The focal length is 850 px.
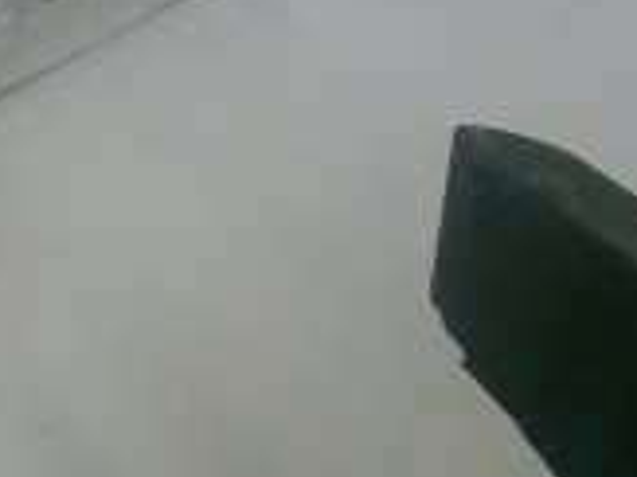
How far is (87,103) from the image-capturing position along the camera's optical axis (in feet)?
0.831

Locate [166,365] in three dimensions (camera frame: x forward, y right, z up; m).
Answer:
(0.199, -0.036, -0.030)

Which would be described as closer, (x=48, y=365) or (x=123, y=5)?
(x=48, y=365)

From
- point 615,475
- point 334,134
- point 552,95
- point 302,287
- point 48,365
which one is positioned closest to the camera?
point 615,475

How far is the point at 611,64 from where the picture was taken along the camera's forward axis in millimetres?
295

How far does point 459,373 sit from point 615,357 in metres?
0.129

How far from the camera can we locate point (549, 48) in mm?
297

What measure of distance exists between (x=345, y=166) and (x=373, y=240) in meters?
0.028

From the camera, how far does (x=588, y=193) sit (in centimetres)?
9.1

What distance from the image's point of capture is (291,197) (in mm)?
240

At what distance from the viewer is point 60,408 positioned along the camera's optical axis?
0.615 feet

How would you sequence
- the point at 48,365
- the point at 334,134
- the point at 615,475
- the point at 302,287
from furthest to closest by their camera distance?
1. the point at 334,134
2. the point at 302,287
3. the point at 48,365
4. the point at 615,475

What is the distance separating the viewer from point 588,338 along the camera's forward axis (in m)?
0.085

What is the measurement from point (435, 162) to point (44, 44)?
0.127 metres

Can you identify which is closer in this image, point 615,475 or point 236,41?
point 615,475

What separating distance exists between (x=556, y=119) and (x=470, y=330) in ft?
0.609

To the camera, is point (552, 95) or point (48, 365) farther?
point (552, 95)

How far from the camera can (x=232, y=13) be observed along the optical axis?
291 millimetres

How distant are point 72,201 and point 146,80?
0.184 ft

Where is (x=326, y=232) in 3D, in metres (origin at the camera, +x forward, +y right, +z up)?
(0.233, 0.001, 0.002)

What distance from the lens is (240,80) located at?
0.269 meters

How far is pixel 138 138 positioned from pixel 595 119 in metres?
0.136

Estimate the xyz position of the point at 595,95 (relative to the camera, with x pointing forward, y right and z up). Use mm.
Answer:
(284, 82, 44)
